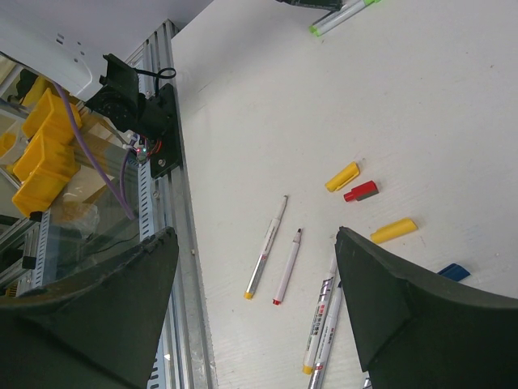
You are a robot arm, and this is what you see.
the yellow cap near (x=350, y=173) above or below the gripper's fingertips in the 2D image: above
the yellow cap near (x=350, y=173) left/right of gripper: right
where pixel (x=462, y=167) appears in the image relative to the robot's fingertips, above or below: above
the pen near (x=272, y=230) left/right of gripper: right
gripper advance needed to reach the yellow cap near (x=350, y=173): 15.5 centimeters
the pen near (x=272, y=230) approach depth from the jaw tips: 12.7 centimeters
